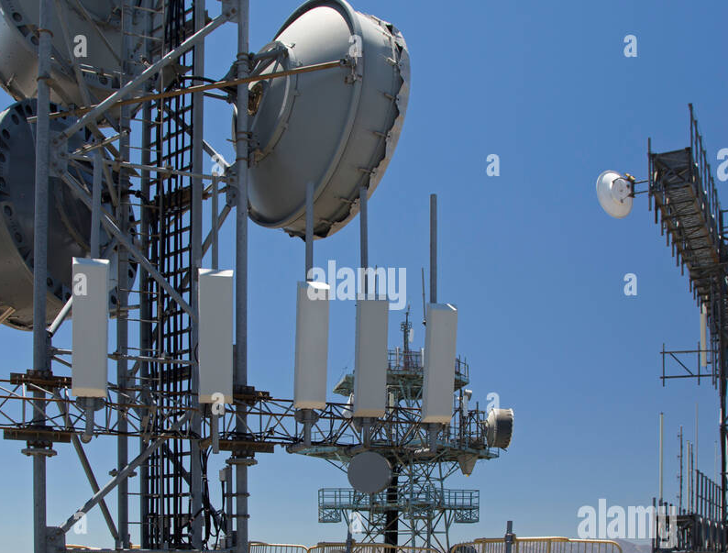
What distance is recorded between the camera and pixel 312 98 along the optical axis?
20343mm

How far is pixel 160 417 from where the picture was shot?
18793 millimetres

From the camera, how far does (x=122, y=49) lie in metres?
20.4

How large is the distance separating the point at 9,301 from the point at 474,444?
21.2 meters

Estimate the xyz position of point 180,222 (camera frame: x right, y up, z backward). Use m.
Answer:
(-3.63, 1.06, -20.69)

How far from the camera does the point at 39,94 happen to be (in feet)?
60.4

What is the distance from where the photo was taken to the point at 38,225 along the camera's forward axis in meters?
18.2

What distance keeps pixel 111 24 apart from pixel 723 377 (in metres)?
18.0

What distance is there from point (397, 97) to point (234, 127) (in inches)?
126

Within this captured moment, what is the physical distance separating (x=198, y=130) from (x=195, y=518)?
7333mm

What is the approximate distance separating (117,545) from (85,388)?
4378mm

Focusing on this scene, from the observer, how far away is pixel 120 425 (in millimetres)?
17742

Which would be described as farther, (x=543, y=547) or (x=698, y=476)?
(x=698, y=476)

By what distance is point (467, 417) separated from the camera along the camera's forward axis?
126 feet

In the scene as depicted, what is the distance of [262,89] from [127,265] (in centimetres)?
445

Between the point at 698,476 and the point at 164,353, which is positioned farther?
the point at 698,476

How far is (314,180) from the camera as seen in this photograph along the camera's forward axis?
20.5 m

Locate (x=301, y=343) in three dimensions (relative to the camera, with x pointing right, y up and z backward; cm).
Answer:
(-108, -115, -1785)

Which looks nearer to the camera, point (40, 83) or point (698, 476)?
point (40, 83)

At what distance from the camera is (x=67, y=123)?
21.8 m

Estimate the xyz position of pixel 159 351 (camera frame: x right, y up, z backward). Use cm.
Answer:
(-397, -146, -2014)
